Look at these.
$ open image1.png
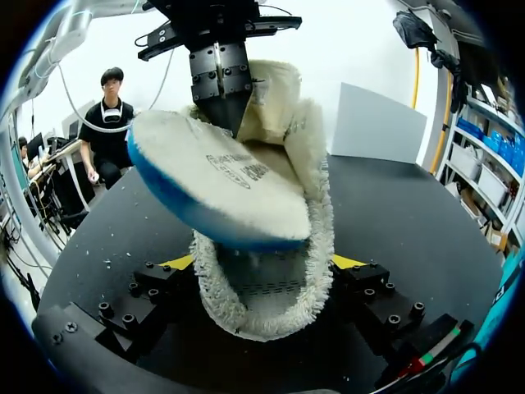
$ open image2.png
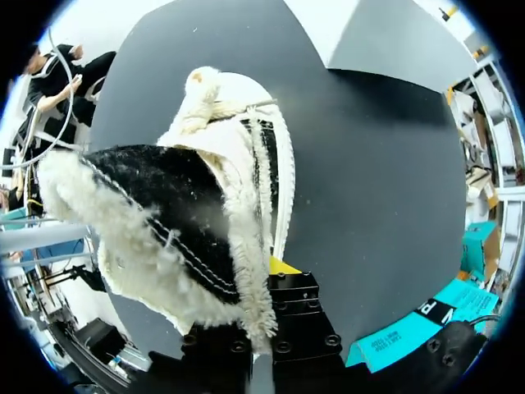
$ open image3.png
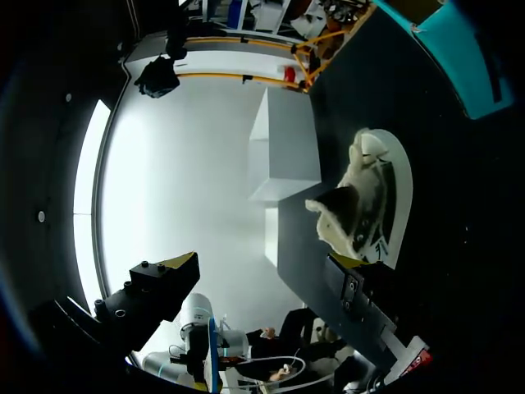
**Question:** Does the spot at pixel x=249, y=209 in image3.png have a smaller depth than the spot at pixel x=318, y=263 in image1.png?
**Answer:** no

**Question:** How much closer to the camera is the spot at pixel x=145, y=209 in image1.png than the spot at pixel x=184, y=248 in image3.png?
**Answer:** 1308mm

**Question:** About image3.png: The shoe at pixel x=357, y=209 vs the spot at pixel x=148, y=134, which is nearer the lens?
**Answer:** the shoe at pixel x=357, y=209

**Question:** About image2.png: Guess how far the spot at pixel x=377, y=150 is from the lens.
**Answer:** approx. 157mm

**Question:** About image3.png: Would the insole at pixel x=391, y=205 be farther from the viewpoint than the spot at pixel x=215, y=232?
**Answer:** no

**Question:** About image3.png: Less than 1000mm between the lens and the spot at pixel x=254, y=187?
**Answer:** yes

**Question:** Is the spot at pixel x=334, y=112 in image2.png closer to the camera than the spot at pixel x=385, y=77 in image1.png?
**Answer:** yes

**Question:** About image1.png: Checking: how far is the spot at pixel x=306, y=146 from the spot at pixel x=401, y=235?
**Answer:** approx. 148mm

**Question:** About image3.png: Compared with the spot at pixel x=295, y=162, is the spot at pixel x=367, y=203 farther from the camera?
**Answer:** no

